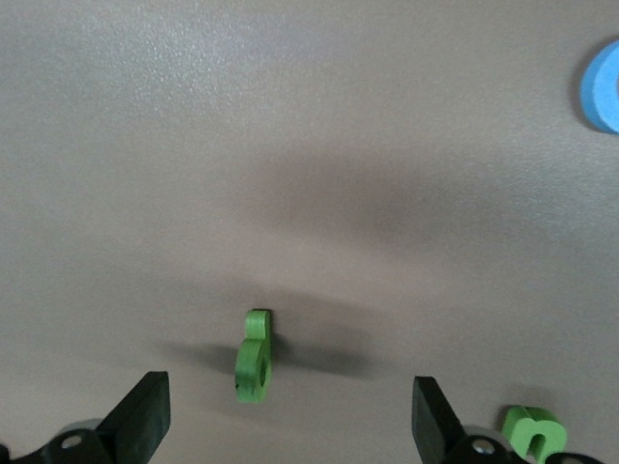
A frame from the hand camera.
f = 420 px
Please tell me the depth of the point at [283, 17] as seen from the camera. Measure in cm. 14.4 cm.
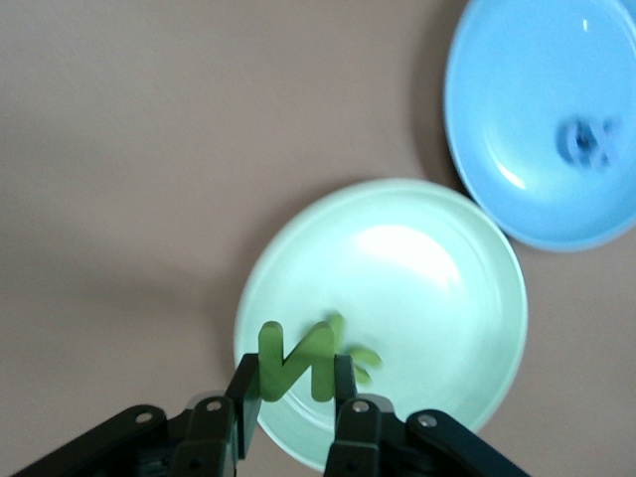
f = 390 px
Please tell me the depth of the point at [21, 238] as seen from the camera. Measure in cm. 21.7 cm.
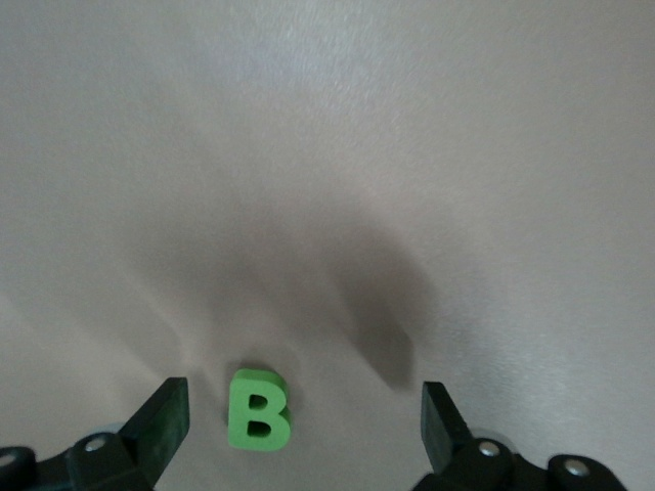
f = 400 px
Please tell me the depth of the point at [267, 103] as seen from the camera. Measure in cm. 14.3 cm.
